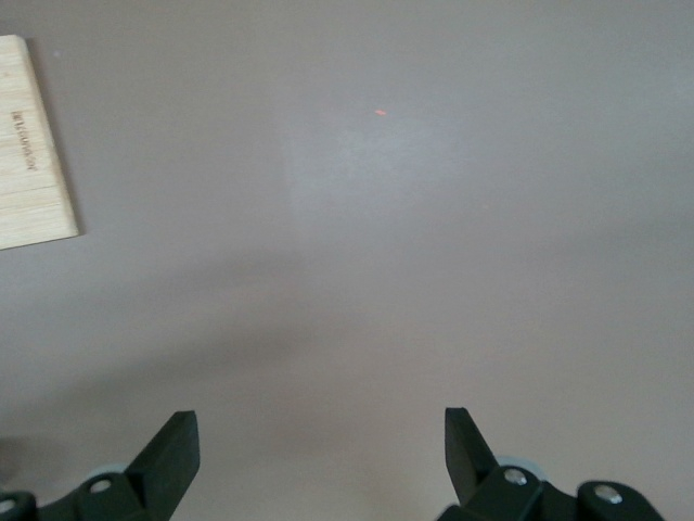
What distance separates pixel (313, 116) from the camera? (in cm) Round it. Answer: 55 centimetres
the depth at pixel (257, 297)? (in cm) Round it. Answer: 57 centimetres
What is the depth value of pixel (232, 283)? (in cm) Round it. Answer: 57 centimetres
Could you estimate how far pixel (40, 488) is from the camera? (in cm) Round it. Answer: 57 centimetres
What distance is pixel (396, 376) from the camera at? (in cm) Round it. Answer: 61 centimetres
